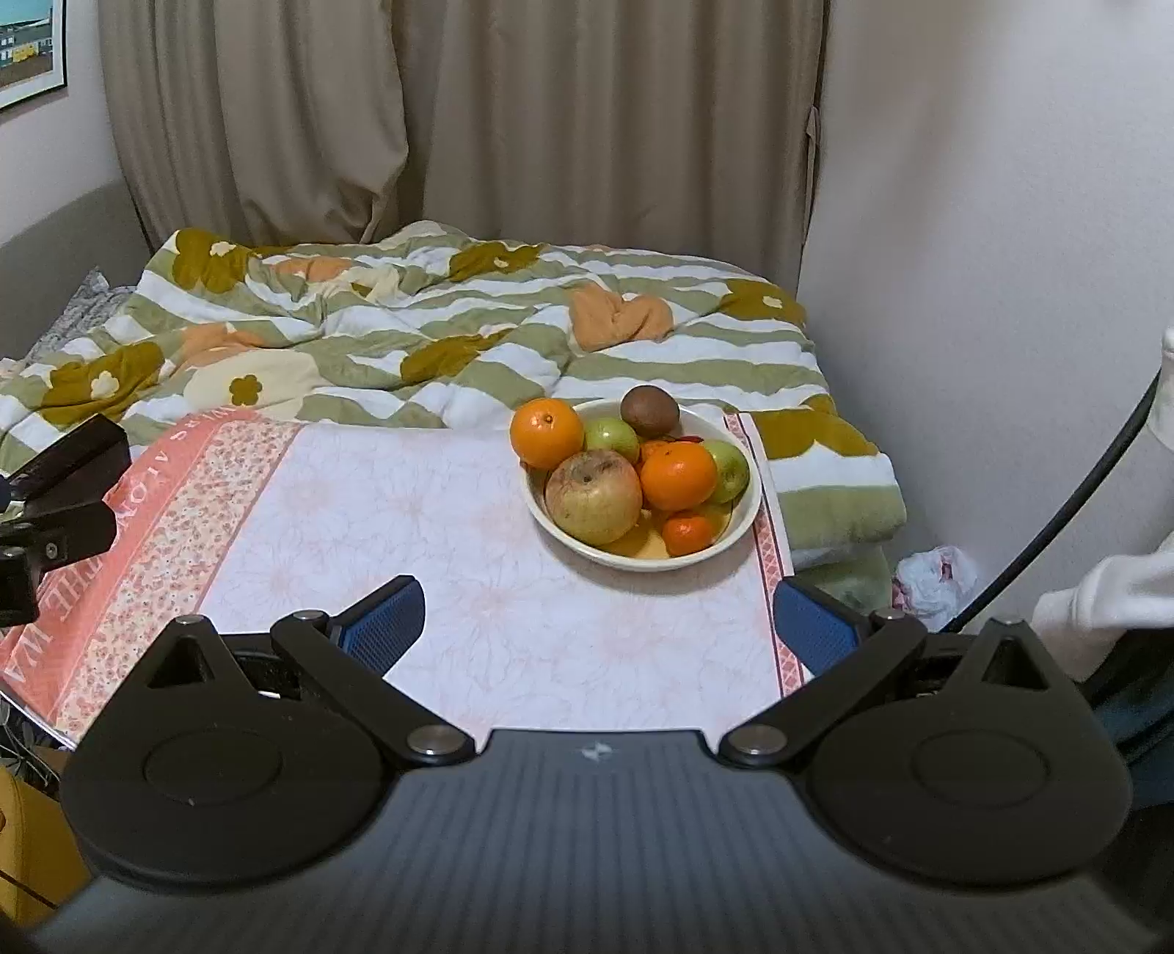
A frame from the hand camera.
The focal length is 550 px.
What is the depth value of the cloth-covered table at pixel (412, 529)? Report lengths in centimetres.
about 43.4 cm
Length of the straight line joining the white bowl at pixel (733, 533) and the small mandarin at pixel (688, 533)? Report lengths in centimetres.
about 3.4 cm
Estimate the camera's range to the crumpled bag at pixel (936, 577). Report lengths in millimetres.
about 718 mm
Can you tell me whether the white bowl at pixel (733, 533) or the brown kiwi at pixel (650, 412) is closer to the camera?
the white bowl
